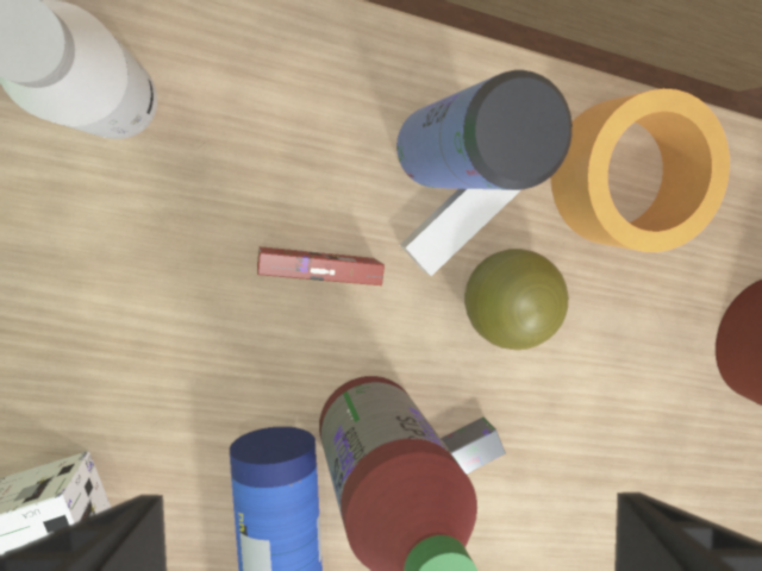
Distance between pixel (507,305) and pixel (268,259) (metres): 0.146 m
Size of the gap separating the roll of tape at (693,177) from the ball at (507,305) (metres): 0.037 m
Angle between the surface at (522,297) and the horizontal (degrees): 23°
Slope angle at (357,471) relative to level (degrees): 90°
